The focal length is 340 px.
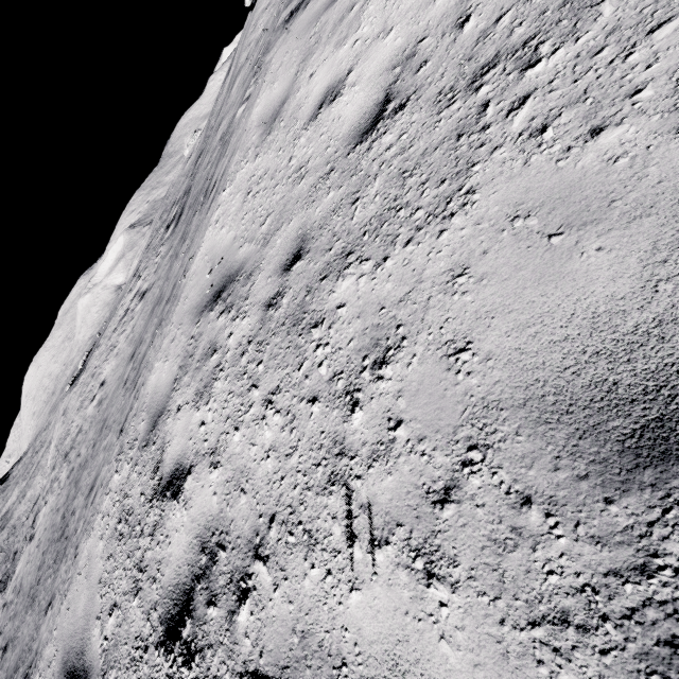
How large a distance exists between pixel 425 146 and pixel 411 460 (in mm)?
1936

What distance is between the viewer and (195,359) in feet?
12.1

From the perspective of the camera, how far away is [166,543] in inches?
113

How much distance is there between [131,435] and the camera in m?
4.54

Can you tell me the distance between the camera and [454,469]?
132 centimetres

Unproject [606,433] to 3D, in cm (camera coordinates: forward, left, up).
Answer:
(103, -81, -28)

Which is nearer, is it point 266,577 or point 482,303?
point 482,303

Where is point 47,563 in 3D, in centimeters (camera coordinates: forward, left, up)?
(879, 757, -581)

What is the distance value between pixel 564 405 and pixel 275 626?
1754 mm

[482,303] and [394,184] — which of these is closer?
[482,303]

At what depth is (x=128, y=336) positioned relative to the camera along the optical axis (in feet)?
50.7

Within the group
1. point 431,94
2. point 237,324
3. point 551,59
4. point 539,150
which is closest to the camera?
point 539,150

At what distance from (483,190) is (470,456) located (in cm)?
129

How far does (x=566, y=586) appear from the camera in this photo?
99 centimetres

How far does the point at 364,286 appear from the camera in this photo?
2037mm

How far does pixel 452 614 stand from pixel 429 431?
0.62 m

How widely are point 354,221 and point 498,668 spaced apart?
92.2 inches

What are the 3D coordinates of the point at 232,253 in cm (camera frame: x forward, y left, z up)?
(398, 125, 101)

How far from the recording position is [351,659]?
1.39 metres

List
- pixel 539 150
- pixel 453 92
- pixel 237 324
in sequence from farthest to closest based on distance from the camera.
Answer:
pixel 237 324 → pixel 453 92 → pixel 539 150

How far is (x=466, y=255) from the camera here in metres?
1.61

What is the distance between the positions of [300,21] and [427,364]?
6.07 m

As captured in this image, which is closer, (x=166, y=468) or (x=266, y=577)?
(x=266, y=577)
